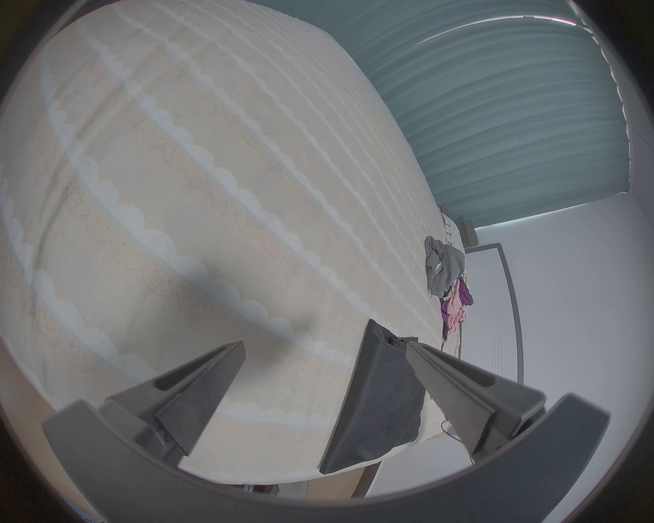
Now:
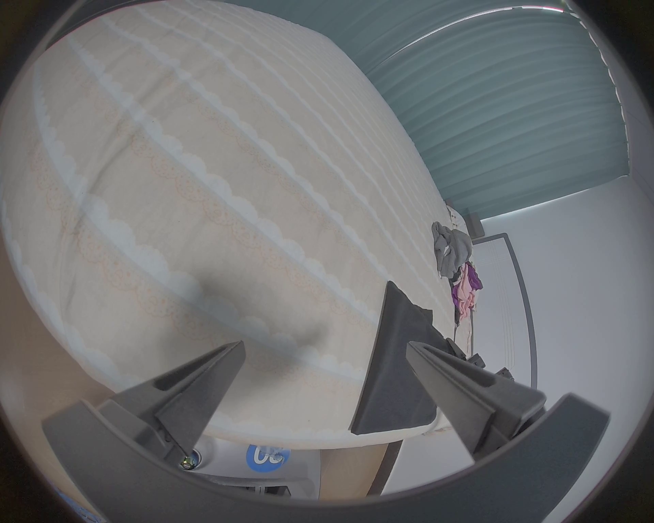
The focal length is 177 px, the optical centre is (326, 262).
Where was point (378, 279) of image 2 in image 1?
[358, 320]
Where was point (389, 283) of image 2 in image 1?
[371, 322]
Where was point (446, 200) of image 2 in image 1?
[441, 207]
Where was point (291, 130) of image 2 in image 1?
[260, 149]
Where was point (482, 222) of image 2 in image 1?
[477, 230]
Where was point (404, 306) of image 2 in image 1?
[384, 347]
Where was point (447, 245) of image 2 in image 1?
[439, 262]
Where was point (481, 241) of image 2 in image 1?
[474, 250]
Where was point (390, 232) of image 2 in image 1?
[377, 261]
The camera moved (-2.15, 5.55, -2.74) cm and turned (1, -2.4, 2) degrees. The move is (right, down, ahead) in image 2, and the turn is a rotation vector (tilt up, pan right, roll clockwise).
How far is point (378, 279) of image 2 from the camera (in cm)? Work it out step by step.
Same point in image 1: (358, 320)
Lens distortion: small
Corrected for the turn = (358, 320) rotated by (-1, 2.4, -2) degrees = (368, 323)
Parallax in y = 323 - 279 = 44 px
Pixels from centre = 323 - 262 = 61 px
Depth = (focal length * move down - pixels from centre * move ahead) / parallax = (177 * 5.55 - 61 * (-2.74)) / 44 = (982.35 - (-167.14)) / 44 = 1149.49 / 44 = 26.1 cm
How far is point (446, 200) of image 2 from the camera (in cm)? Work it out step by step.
Same point in image 1: (441, 207)
Lens distortion: too large to triangulate
Depth ~ 151.3 cm
